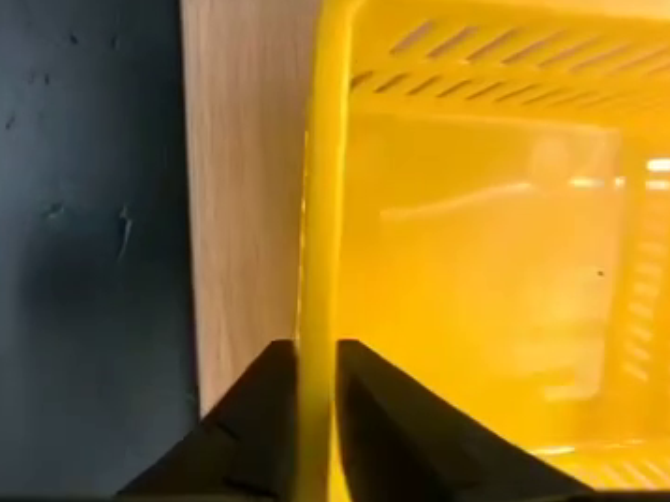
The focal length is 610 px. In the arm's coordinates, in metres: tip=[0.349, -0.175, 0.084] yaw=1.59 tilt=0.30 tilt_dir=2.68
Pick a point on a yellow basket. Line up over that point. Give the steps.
Yellow basket: pixel (556, 235)
Spot straight below the gripper: (269, 306)
Offset right in the image ≈ 0.094 m
Offset up in the image ≈ 0.023 m
Image right, in the arm's axes = (cos(yaw), sin(yaw)) = (cos(1.59), sin(1.59)) = (-0.019, 1.000)
Image up, in the arm's axes = (-sin(yaw), cos(yaw)) = (-1.000, -0.019)
Move = offset right · image right + offset up · image up = 0.094 · (-0.019, 1.000) + 0.023 · (-1.000, -0.019) = (-0.025, 0.094) m
Target = tip + move = (0.349, -0.175) + (-0.025, 0.094) = (0.324, -0.081) m
Distance to move = √((-0.025)² + 0.094²) = 0.097 m
Lined up before the move (within 0.02 m)? 0.097 ≥ 0.02, so no
